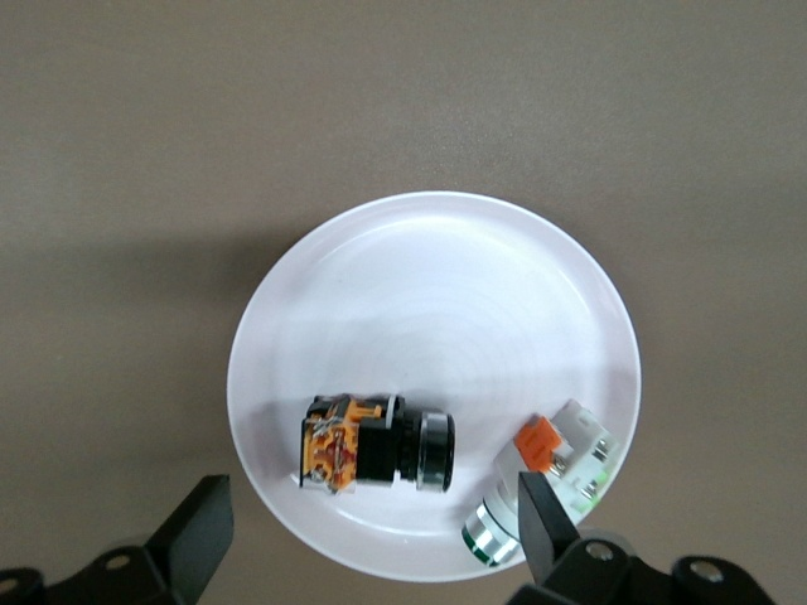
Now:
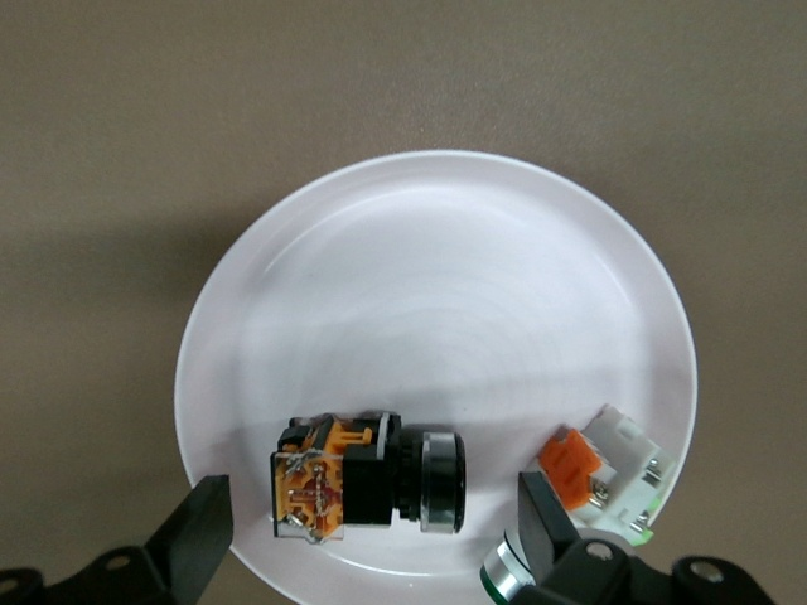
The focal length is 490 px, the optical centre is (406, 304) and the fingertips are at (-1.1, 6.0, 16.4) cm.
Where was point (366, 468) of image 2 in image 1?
[377, 435]
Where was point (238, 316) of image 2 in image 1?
[279, 312]
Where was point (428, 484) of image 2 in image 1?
[424, 453]
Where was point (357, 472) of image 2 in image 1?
[369, 437]
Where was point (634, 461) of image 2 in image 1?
[588, 441]
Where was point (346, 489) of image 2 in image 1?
[359, 451]
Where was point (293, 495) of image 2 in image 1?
[317, 454]
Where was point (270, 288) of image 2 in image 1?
[306, 290]
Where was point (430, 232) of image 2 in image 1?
[437, 252]
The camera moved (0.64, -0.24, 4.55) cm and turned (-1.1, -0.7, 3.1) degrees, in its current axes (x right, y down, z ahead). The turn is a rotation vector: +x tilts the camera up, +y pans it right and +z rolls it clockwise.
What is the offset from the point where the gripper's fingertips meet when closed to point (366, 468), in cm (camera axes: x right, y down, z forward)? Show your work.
Same point in image 1: (377, 435)
Lens distortion: small
With the camera's turn undone = (377, 435) rotated by (1.1, 0.7, -3.1) degrees = (390, 426)
Disparity in y = 426 - 468 = -42 px
Pixels from centre = 426 - 304 = 122 px
Depth = (focal length * move down - pixels from centre * move ahead) / disparity = (490 * (-0.24) - 122 * 4.55) / (-42) = (-117.6 - 555.1) / (-42) = -672.7 / (-42) = 16.0 cm
Right of the camera = (x - centre x) * depth / focal length = (366 - 406) * 16.0 / 490 = -1.3 cm
Down from the camera = (y - centre y) * depth / focal length = (468 - 304) * 16.0 / 490 = 5.4 cm
Offset = (right, down, depth) - fingertips = (-1.3, 5.4, 16.0) - (-1.1, 6.0, 16.4) = (-0.2, -0.6, -0.4) cm
Between the fingers? yes
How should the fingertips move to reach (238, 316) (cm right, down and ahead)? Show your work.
Same point in image 1: (279, 312)
Lens distortion: small
With the camera's turn undone = (279, 312) rotated by (1.1, 0.7, -3.1) degrees = (286, 309)
Disparity in x = 286 - 238 = 48 px
Pixels from centre = 286 - 406 = -120 px
Depth = (focal length * move right - pixels from centre * move ahead) / disparity = (490 * 0.64 - (-120) * 4.55) / 48 = (313.6 - (-546)) / 48 = 859.6 / 48 = 17.9 cm
Right of the camera = (x - centre x) * depth / focal length = (238 - 406) * 17.9 / 490 = -6.1 cm
Down from the camera = (y - centre y) * depth / focal length = (316 - 304) * 17.9 / 490 = 0.4 cm
Offset = (right, down, depth) - fingertips = (-6.1, 0.4, 17.9) - (-1.1, 6.0, 16.4) = (-5.0, -5.6, 1.5) cm
Between the fingers? no
